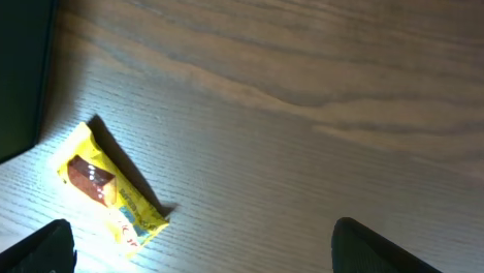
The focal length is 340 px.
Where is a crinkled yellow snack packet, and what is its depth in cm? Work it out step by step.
Pixel: (88, 171)
Edges: (65, 141), (147, 241)
Apparent size = √((147 - 65)² + (241 - 141)²) = 129 px
True size ≈ 10.7 cm
Distance = focal length × true size / apparent size = 340 × 10.7 / 129 = 28.2 cm
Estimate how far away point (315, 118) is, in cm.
25.9
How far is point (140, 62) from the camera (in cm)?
26.7
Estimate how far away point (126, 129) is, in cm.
28.0
